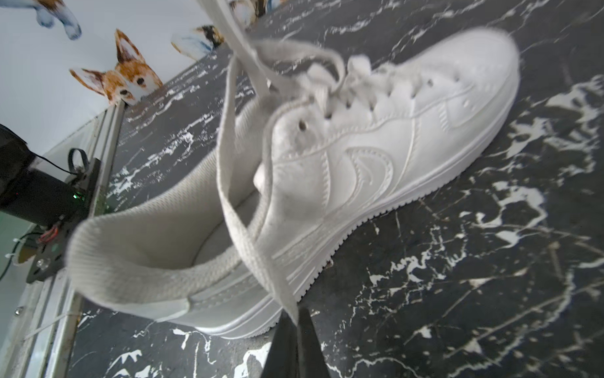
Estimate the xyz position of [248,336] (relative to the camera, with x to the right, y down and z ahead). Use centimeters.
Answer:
(-3.6, 9.2, 14.7)

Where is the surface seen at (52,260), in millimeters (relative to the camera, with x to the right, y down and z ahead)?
(-323, 86, 276)

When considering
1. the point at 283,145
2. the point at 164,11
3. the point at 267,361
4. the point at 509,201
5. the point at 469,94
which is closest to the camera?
the point at 267,361

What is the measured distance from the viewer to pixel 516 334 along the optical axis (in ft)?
0.383

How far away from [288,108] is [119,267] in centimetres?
9.1

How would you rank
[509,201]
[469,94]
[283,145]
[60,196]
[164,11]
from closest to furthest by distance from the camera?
[283,145]
[469,94]
[509,201]
[60,196]
[164,11]

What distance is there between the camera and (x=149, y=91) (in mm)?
547

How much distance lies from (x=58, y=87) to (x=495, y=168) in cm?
76.4

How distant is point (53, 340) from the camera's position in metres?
0.223

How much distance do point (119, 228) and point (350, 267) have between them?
0.139 meters

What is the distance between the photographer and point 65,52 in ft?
1.453

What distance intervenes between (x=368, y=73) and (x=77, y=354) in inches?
13.09

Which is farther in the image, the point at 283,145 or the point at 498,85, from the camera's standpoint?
the point at 498,85

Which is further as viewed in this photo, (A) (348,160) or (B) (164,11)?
(B) (164,11)

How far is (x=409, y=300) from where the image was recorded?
0.455ft

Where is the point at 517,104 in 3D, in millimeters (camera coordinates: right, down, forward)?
(169, -62, 180)

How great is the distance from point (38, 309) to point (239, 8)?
610 mm

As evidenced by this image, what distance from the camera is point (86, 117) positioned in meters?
0.527

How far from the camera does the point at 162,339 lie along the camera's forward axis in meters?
0.181

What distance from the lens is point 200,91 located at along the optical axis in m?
0.396

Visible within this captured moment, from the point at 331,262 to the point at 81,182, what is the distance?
1.436 ft

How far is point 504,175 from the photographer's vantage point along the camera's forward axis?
0.516 ft

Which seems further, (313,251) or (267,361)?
(313,251)
